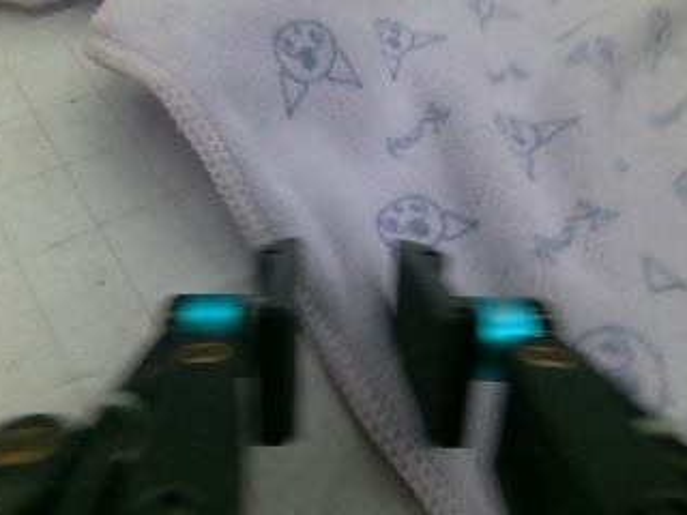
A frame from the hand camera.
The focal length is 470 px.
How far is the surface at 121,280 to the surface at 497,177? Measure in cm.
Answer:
10.0 cm
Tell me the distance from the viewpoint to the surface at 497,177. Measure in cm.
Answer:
12.8 cm
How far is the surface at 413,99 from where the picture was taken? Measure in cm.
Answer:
14.6 cm
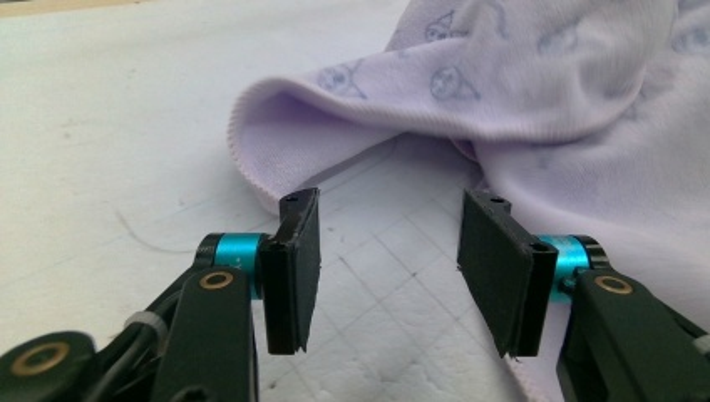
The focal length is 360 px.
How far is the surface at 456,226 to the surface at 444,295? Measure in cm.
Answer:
3.8 cm
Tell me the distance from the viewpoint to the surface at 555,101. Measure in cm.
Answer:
16.6 cm
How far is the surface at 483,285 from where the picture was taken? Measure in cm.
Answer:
8.9 cm
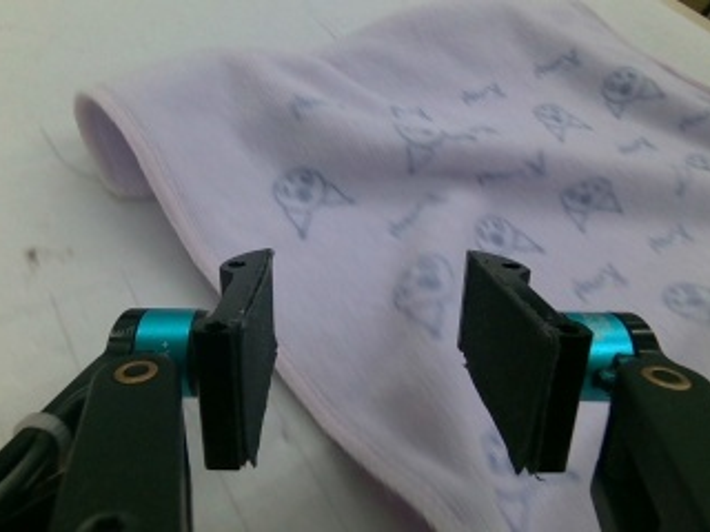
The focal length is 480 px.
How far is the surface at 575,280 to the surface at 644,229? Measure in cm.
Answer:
5.7 cm
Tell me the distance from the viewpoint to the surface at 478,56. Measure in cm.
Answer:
24.5 cm
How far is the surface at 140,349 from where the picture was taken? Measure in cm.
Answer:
7.2 cm
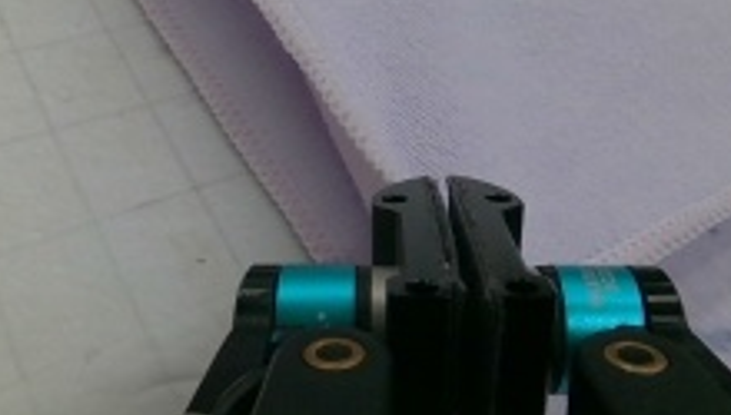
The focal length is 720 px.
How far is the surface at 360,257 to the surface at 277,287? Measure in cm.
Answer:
4.7 cm
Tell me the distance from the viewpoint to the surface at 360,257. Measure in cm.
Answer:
13.0 cm
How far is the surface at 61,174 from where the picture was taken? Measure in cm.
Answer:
13.8 cm
